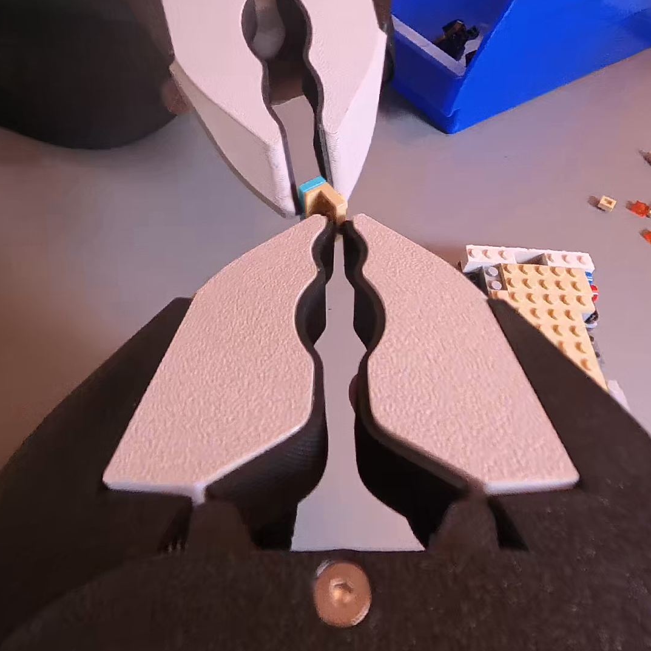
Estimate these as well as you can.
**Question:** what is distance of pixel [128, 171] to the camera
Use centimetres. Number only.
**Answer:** 26.6

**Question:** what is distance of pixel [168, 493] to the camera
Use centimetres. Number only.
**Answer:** 6.8

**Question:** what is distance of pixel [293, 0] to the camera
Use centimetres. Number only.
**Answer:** 13.7

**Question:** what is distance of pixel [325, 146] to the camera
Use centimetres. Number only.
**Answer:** 13.4

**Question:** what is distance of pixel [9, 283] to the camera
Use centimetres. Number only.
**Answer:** 22.7

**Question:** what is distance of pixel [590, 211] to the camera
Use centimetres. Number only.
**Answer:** 27.9

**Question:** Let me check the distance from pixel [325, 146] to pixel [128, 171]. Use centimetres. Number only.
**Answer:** 17.6

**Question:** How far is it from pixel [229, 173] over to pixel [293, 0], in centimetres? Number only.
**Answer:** 14.2

